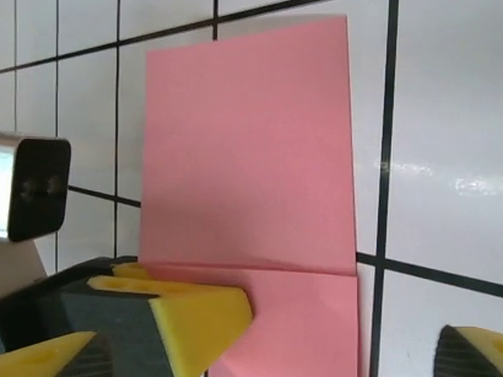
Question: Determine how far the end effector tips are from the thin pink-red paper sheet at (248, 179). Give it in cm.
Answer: 13.7 centimeters.

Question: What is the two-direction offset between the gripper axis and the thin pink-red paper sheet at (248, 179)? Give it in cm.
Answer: 0.9 centimeters to the left, then 3.0 centimeters down.

